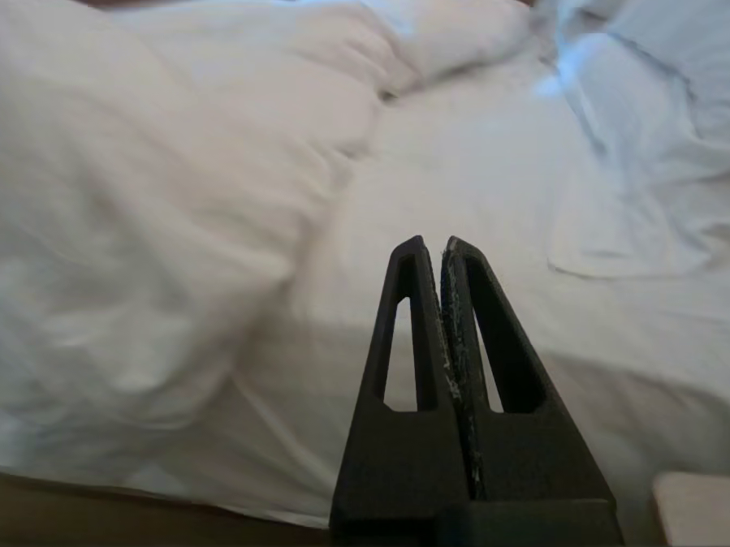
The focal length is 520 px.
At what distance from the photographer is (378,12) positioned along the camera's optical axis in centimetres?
90.2

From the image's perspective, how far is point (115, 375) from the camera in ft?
1.35

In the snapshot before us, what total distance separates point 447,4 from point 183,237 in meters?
0.87

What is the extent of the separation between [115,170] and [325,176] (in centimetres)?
20.2

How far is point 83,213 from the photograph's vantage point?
0.39 m

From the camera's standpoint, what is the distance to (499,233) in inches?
19.19

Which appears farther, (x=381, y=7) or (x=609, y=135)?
(x=381, y=7)

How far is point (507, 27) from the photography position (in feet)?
3.92

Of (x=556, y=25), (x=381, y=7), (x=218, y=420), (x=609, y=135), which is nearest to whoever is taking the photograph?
(x=218, y=420)

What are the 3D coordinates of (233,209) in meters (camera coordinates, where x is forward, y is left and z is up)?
(0.415, 0.102, 0.050)

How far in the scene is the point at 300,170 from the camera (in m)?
0.50

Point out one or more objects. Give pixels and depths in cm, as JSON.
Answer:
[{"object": "duvet", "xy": [83, 183], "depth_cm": 39.2}]

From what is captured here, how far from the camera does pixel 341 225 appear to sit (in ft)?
1.67

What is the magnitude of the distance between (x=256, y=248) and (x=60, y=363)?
0.17m

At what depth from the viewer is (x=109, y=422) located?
1.391 feet

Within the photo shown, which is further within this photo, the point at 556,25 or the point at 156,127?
the point at 556,25

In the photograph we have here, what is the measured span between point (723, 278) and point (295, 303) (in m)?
0.35

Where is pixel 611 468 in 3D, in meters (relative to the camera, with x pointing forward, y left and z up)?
(0.402, -0.200, -0.159)
